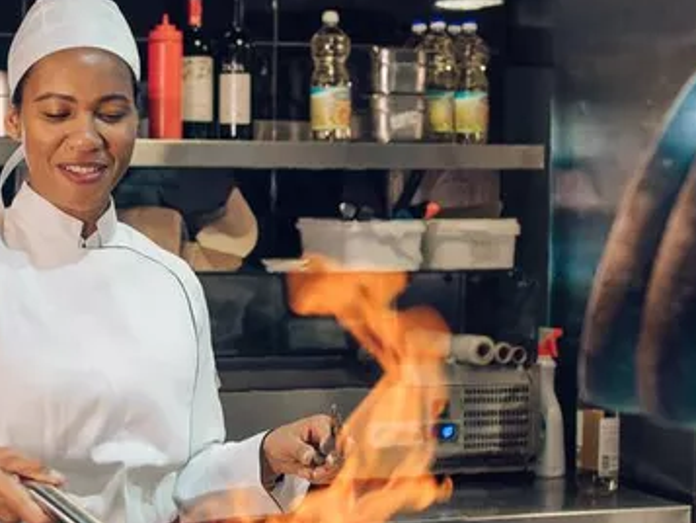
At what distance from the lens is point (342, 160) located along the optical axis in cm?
433

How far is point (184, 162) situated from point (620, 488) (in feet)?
4.61

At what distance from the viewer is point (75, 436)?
7.85 ft

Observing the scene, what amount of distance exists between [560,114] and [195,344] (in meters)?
2.28

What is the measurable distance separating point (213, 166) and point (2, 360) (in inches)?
76.6

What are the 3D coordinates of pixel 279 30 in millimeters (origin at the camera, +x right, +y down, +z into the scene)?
(-193, -650, 4724)

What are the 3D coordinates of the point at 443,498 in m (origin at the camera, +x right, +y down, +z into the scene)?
(0.23, 0.57, 4.06)

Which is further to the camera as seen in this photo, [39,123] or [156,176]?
[156,176]

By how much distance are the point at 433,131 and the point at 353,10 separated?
0.46 m

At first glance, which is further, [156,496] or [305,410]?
[305,410]

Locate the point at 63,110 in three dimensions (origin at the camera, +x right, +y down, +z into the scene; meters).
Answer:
(-0.41, -0.22, 2.40)

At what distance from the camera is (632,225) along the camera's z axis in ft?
3.71

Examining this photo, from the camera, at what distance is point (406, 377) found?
435 centimetres

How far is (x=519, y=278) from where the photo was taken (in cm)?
481

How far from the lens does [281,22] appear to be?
4.73 metres

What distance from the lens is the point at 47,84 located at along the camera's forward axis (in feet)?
7.89

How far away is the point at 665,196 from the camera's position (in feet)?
3.66

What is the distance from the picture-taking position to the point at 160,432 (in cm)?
246

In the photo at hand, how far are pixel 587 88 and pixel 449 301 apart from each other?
0.79 meters

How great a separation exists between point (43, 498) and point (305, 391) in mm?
2163
